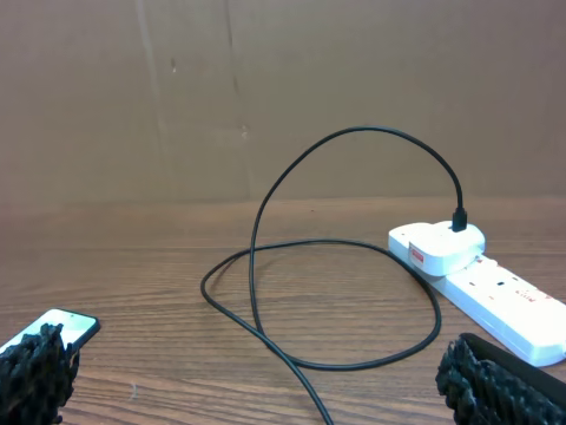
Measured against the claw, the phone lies left.
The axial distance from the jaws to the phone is 23 centimeters.
